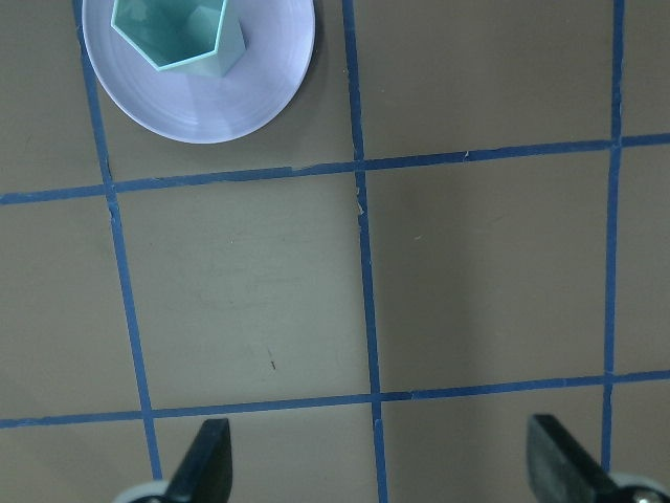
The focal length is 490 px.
Input: From where this photo was taken, how far away is the cup at [178, 30]?
Output: Approximately 433 mm
Input: What's the depth to the spot at [488, 25]?
Output: Approximately 436 mm
Input: More than 1000 mm between the camera and the spot at [197, 277]? Reply YES or NO.
Output: NO
Input: Estimate how far from the lens the spot at [476, 70] is.
Output: Approximately 444 mm
